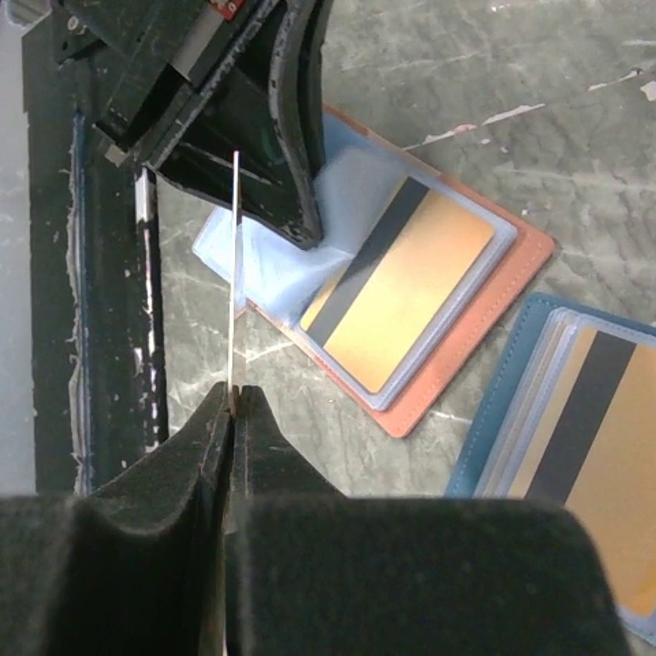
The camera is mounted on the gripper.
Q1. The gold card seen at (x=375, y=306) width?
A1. 4.5 centimeters

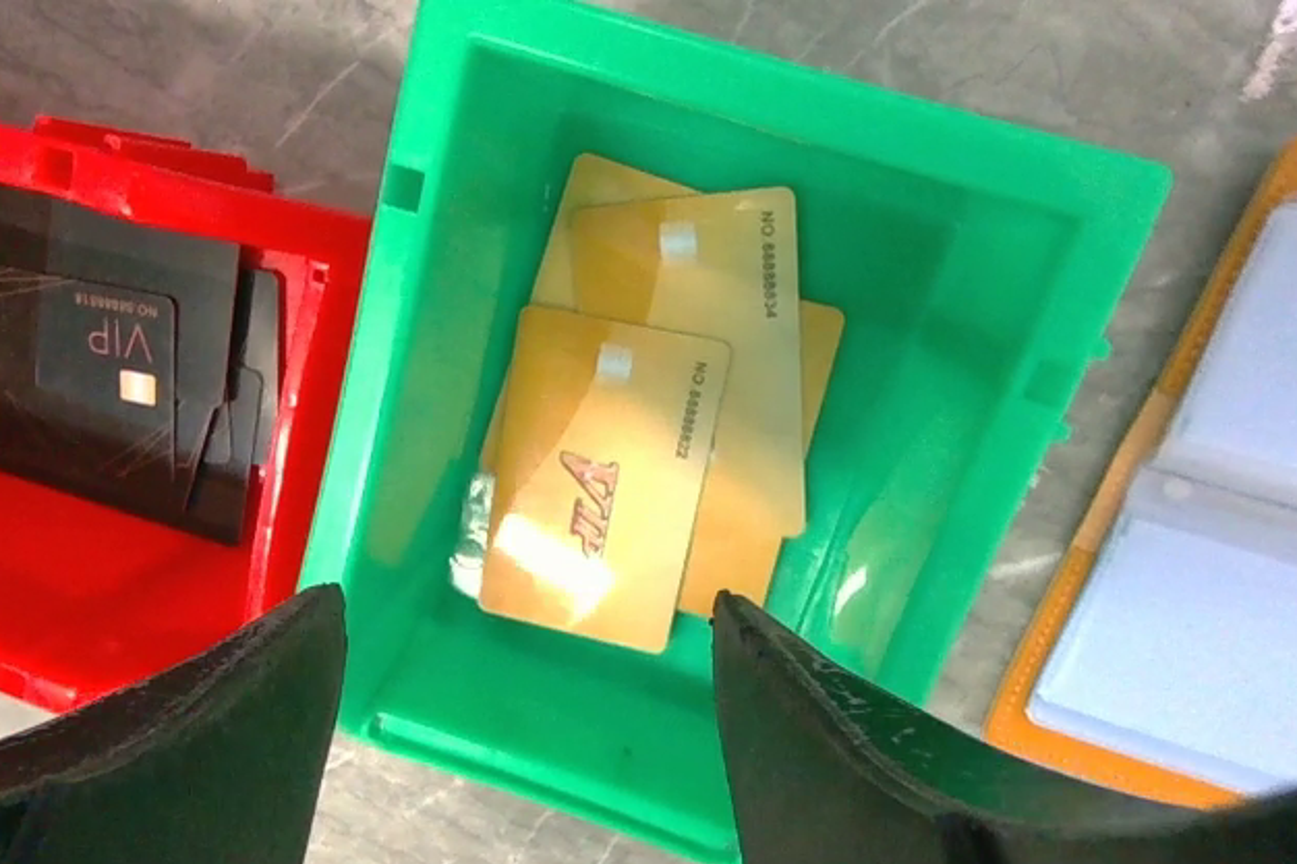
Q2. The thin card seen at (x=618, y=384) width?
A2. 5.3 centimeters

